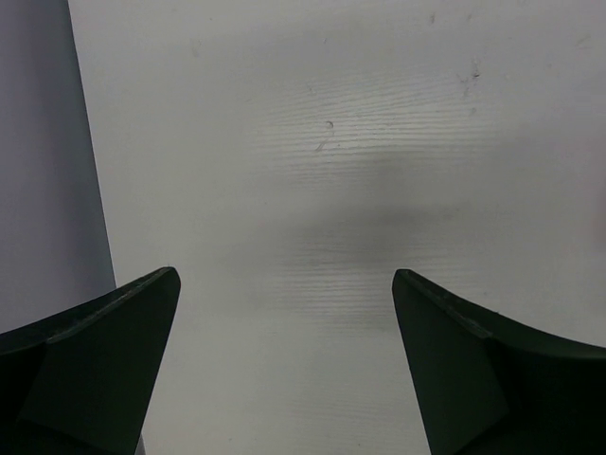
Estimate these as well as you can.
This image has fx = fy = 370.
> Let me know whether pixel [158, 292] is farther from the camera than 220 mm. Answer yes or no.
No.
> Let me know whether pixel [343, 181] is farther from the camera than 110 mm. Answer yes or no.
Yes.
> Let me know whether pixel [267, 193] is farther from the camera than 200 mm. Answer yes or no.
Yes.
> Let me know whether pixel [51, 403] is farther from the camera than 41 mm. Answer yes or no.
Yes.
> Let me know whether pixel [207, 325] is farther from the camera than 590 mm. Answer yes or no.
No.
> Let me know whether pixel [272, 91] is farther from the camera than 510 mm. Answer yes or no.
No.
